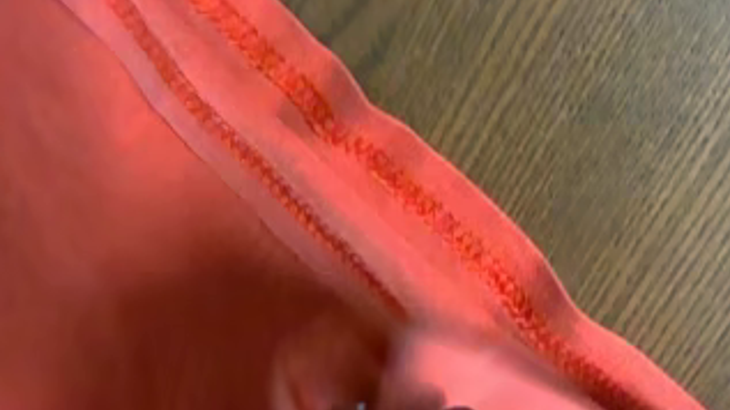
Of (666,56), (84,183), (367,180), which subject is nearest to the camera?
(666,56)

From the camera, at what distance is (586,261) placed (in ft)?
0.56

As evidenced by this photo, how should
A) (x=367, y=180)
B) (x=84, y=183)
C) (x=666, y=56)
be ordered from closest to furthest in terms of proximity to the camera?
(x=666, y=56) < (x=367, y=180) < (x=84, y=183)

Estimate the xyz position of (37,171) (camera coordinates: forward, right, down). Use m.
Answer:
(0.198, -0.085, -0.009)

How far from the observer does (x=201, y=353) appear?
7.95 inches

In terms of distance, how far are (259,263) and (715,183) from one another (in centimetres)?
10.9

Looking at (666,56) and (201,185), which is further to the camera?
(201,185)

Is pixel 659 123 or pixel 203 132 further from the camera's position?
pixel 203 132

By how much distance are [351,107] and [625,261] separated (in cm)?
7.1

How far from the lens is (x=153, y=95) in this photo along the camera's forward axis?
182 millimetres

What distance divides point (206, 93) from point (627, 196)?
99 millimetres

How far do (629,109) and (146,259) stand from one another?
0.13 metres

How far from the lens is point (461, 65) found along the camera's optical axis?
16.4 cm

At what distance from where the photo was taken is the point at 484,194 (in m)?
0.17

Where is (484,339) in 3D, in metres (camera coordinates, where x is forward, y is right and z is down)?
(0.176, 0.028, 0.031)

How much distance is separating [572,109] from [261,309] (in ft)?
0.30

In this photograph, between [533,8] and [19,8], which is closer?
[533,8]

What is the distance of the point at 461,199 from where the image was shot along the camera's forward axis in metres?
0.17

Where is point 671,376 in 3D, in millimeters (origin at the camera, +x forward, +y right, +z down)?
(172, 71, 40)

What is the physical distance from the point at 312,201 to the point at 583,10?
74mm

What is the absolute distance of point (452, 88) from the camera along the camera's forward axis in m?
0.17

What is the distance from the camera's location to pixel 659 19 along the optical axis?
15.2cm

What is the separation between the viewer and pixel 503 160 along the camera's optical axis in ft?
0.55
